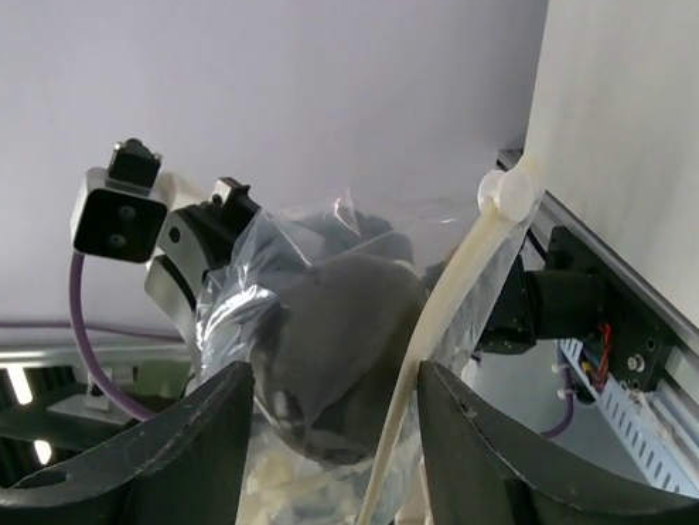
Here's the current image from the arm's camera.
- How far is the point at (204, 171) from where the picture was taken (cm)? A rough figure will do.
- 73 cm or so.
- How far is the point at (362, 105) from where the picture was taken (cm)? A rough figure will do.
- 71 cm or so.
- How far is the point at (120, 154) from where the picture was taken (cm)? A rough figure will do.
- 28 cm or so.
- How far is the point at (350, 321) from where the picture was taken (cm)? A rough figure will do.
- 16 cm or so.
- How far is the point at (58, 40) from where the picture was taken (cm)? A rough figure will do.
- 65 cm or so.
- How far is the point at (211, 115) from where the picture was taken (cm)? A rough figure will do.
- 70 cm or so.
